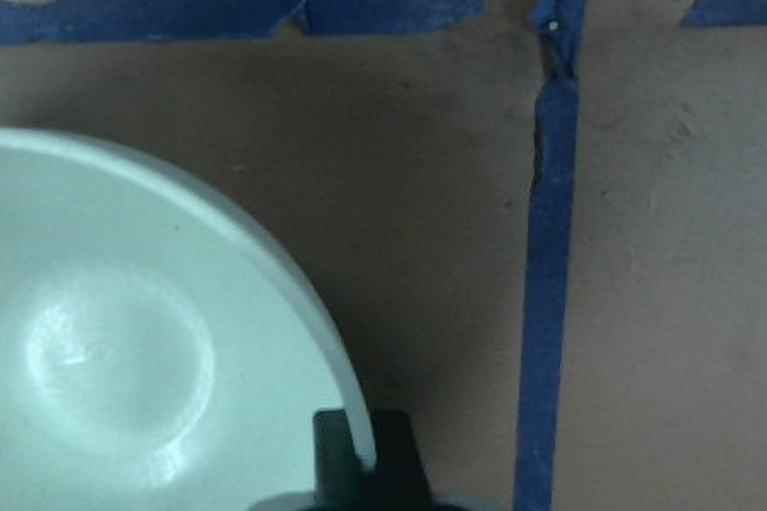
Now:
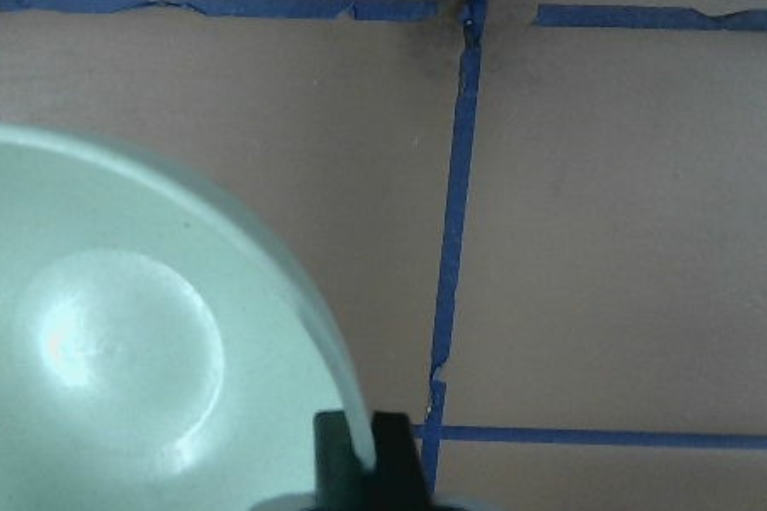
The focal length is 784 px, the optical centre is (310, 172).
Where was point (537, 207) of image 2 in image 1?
[703, 396]
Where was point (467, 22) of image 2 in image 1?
[548, 27]
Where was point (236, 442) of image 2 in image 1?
moved
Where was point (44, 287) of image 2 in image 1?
moved
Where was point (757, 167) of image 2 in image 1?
out of view
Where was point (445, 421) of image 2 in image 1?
out of view
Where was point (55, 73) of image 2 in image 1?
out of view
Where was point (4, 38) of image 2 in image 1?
out of view
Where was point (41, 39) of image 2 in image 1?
out of view
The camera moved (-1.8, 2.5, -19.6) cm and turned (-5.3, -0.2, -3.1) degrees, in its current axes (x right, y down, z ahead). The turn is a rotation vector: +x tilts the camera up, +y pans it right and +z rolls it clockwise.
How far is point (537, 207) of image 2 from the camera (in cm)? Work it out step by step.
In image 1: (703, 396)
Lens distortion: small
Without the rotation = (703, 396) rotated by (5.3, 0.2, 3.1) degrees = (687, 340)
Shift in x = 687 - 537 = 150 px
Pixels from centre = 687 - 310 = 377 px
Depth = (focal length × move right - pixels from centre × move ahead) / shift = (784 × (-1.8) - 377 × (-19.6)) / 150 = (-1411.2 - (-7389.2)) / 150 = 5978 / 150 = 39.9 cm
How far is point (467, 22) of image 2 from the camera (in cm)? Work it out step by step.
In image 1: (548, 27)
Lens distortion: small
Without the rotation = (548, 27) rotated by (5.3, 0.2, 3.1) degrees = (566, -36)
Shift in x = 566 - 467 = 99 px
Pixels from centre = 566 - 310 = 256 px
Depth = (focal length × move right - pixels from centre × move ahead) / shift = (784 × (-1.8) - 256 × (-19.6)) / 99 = (-1411.2 - (-5017.6)) / 99 = 3606.4 / 99 = 36.4 cm
